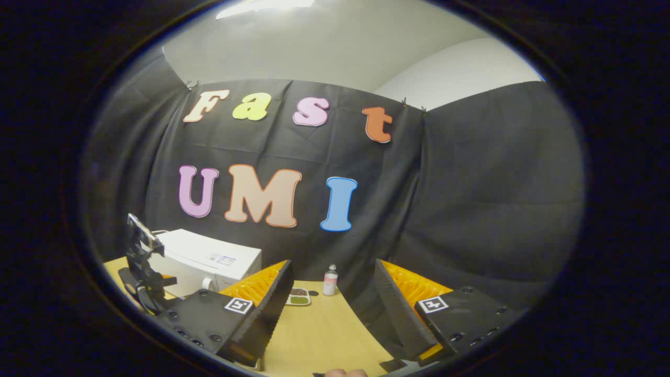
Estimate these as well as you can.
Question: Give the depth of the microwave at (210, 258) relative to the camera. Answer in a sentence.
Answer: The microwave at (210, 258) appears at a camera distance of 376 mm.

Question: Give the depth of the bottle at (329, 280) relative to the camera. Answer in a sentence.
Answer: The bottle at (329, 280) appears at a camera distance of 666 mm.

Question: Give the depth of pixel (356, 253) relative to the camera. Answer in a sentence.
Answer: Pixel (356, 253) appears at a camera distance of 870 mm.

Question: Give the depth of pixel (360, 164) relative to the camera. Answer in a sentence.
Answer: Pixel (360, 164) appears at a camera distance of 914 mm.

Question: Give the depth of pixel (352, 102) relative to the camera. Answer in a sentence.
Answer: Pixel (352, 102) appears at a camera distance of 956 mm.

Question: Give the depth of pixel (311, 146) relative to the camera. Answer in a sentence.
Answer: Pixel (311, 146) appears at a camera distance of 856 mm.

